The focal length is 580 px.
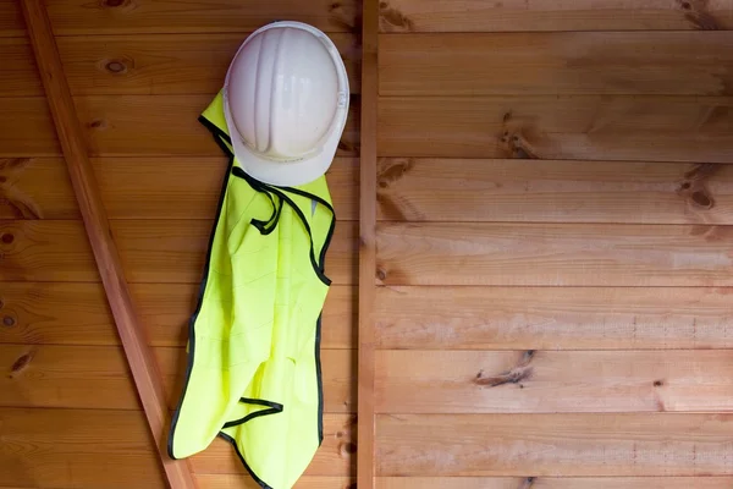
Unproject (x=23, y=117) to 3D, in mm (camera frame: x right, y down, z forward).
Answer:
(-855, -316, 1448)

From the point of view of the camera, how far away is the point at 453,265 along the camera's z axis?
56.4 inches

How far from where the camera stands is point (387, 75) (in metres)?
1.39

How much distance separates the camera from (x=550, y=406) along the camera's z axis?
146 cm

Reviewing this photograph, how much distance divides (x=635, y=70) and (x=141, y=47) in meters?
1.19

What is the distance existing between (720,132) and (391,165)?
79cm

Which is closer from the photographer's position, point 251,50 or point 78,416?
point 251,50

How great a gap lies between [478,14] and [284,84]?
504mm

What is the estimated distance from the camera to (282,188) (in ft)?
4.39

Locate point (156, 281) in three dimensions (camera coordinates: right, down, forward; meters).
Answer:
(-0.53, 0.09, 1.47)

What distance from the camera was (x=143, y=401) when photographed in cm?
145

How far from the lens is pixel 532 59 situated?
138 cm

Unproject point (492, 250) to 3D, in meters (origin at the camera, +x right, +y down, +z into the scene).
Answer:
(0.31, 0.01, 1.43)

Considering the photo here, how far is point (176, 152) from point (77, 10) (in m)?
0.41

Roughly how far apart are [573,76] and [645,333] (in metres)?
0.65

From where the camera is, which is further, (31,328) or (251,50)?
(31,328)

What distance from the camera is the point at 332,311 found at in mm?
1451

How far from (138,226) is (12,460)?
0.73 meters

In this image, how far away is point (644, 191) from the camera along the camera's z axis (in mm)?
1407

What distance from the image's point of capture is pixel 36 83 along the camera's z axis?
56.7 inches
